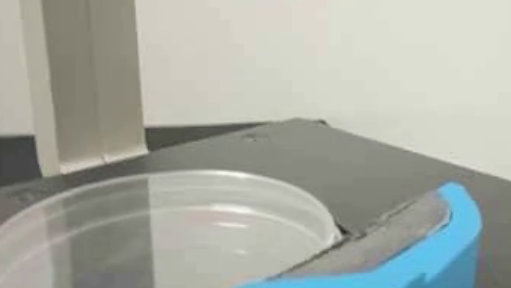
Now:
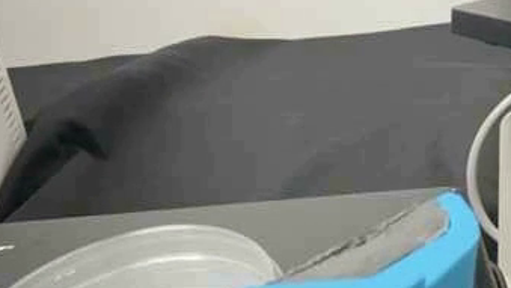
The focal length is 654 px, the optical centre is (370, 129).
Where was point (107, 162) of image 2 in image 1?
out of view
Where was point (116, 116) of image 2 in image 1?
out of view
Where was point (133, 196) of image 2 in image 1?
out of view
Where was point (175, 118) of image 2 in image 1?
out of view
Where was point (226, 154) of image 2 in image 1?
out of view
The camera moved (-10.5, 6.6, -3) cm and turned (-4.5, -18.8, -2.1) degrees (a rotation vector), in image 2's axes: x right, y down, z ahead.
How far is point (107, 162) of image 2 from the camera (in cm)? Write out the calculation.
In image 1: out of view, so can't triangulate
Depth by eye ≈ 72.8 cm
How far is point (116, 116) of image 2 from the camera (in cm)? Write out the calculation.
In image 1: out of view, so can't triangulate
Depth by eye ≈ 78.6 cm
